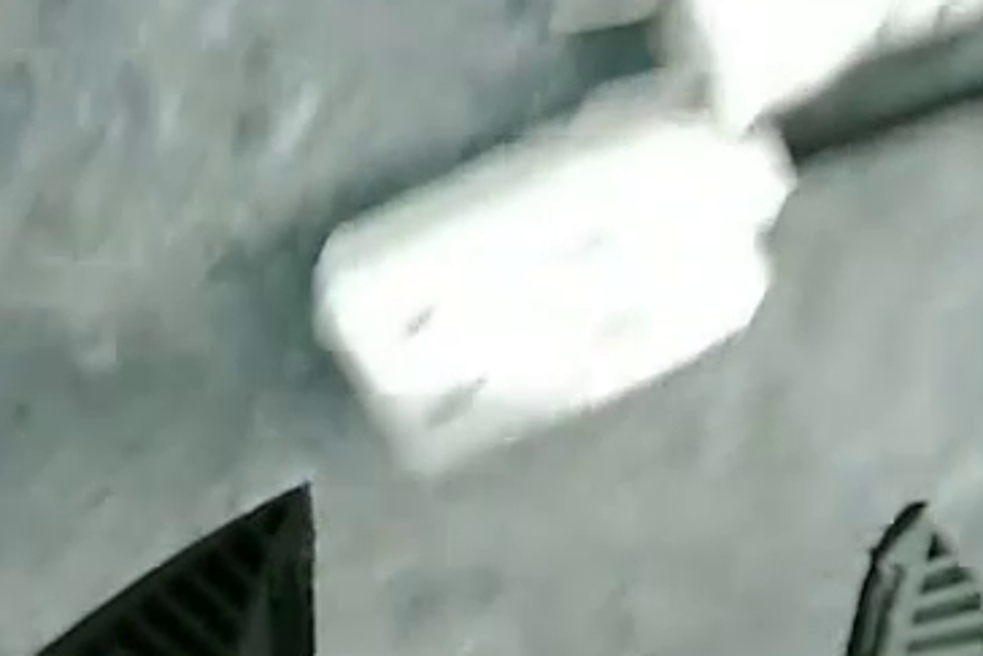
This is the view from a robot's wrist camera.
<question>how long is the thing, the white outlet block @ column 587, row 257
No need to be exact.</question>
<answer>roughly 60 mm</answer>
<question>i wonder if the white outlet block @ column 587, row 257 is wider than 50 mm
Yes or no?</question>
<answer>no</answer>
